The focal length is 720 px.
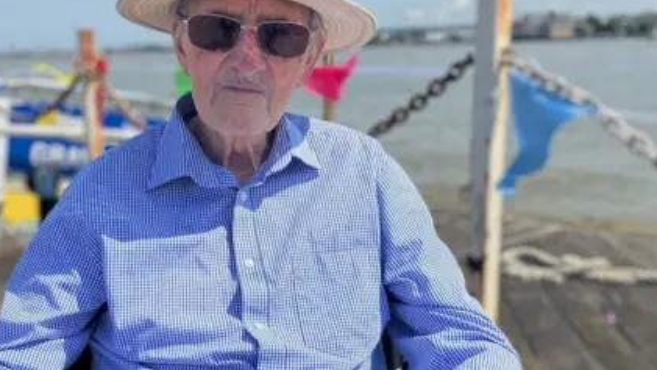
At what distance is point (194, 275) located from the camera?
1.50 m

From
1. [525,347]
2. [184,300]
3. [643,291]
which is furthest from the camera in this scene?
[643,291]

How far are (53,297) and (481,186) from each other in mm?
1986

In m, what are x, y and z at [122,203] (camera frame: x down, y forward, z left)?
(0.04, 1.52, 0.44)

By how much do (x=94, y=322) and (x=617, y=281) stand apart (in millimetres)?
3492

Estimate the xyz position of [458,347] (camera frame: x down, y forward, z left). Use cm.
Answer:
(34, 155, -27)

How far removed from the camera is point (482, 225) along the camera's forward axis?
3018 millimetres

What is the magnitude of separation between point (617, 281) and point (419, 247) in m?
3.05

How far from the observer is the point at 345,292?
1589mm

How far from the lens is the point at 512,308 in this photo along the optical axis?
13.2 ft

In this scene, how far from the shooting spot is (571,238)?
5.51 m

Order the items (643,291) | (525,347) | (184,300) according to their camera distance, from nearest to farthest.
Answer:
(184,300) → (525,347) → (643,291)

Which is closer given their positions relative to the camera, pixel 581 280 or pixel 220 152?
pixel 220 152

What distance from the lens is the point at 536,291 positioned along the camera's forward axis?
167 inches

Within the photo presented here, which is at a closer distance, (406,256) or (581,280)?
(406,256)

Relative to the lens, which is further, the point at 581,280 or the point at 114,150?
the point at 581,280

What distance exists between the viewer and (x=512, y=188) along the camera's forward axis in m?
2.89

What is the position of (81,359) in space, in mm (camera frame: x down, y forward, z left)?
(387, 1570, 545)

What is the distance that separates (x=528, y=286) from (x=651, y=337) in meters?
0.79

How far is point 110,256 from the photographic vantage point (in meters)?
1.46

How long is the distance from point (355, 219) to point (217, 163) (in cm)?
34

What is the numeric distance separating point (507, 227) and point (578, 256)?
3.50 feet

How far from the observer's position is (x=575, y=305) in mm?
4040
